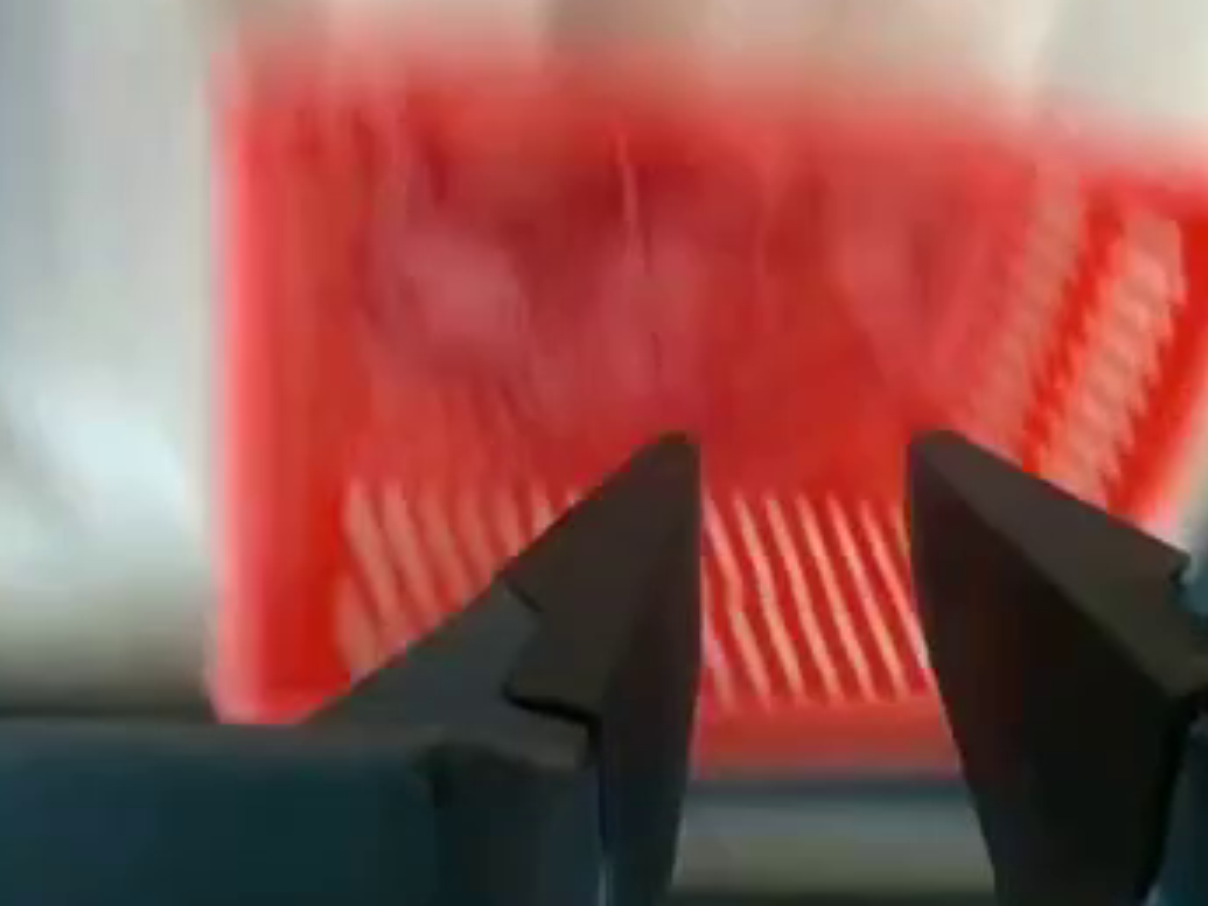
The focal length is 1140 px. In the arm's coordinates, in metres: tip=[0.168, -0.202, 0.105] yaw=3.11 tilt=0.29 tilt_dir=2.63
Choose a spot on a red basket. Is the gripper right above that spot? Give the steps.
Red basket: pixel (565, 267)
Spot straight below the gripper: (598, 137)
Error right in the picture ≈ -0.007 m
Error up in the picture ≈ -0.024 m
Picture right, in the arm's axes = (cos(yaw), sin(yaw)) = (cos(3.11), sin(3.11)) = (-1.000, 0.032)
Picture up, in the arm's axes = (-sin(yaw), cos(yaw)) = (-0.032, -1.000)
Move = error right × picture right + error up × picture up = -0.007 × (-1.000, 0.032) + (-0.024) × (-0.032, -1.000) = (0.008, 0.024) m
New position = tip + move = (0.168, -0.202) + (0.008, 0.024) = (0.176, -0.178) m
Length of the move = √(0.008² + 0.024²) = 0.025 m
Lined up (within 0.02 m)? 0.025 ≥ 0.02, so no
